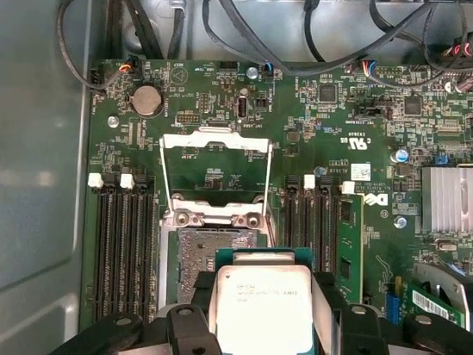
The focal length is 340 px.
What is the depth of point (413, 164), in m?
0.229
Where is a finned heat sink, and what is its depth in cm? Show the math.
Location: (460, 197)
Edges: (460, 168), (460, 231)
Apparent size = 231 - 168 = 63 px
Real size ≈ 4.0 cm
Depth = focal length · real size / apparent size = 340 · 4.0 / 63 = 21.6 cm
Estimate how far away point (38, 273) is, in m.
0.184
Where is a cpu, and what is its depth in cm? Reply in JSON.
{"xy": [259, 308], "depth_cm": 15.4}
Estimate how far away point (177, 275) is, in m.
0.224
